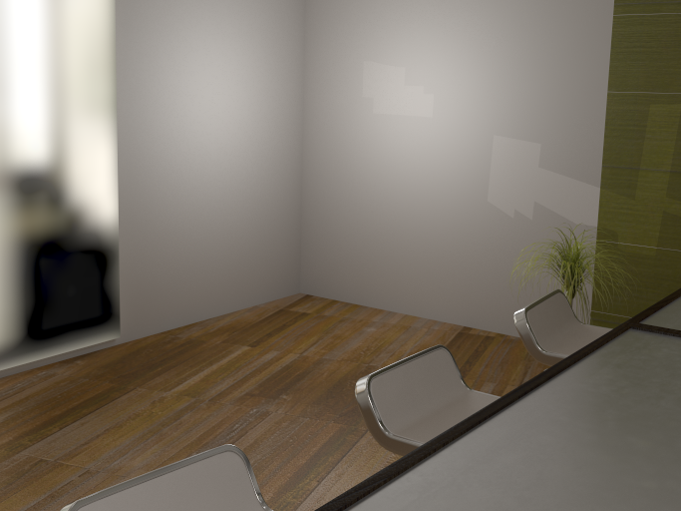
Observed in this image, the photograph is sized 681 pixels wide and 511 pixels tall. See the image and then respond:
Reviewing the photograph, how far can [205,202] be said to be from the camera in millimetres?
5523

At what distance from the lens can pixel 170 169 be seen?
524 cm

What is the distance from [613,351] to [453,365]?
3.24ft

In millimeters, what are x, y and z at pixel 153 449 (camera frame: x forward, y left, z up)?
(3678, 781, -807)

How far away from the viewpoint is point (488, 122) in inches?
213

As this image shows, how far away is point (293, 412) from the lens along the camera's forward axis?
4141 mm

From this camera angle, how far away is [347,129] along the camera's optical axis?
19.7ft

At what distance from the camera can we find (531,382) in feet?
3.92

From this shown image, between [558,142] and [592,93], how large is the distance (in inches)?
13.2

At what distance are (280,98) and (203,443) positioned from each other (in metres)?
2.91

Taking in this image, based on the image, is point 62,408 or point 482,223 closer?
point 62,408

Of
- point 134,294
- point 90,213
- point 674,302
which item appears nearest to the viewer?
point 674,302

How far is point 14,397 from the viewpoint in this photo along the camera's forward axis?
4.21 meters

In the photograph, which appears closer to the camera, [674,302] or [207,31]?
[674,302]

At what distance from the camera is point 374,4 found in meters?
5.75

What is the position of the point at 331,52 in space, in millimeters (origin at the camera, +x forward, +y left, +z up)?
(5998, 62, 1385)

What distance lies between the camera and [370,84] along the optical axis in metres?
5.86

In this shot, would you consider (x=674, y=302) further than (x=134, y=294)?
No

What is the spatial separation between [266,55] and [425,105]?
3.62 feet

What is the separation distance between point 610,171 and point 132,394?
2873 millimetres

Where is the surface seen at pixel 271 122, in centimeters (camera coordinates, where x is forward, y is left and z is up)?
(594, 47, 90)

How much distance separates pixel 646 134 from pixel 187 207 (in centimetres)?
268

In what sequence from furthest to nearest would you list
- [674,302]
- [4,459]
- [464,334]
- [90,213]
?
[464,334], [90,213], [4,459], [674,302]
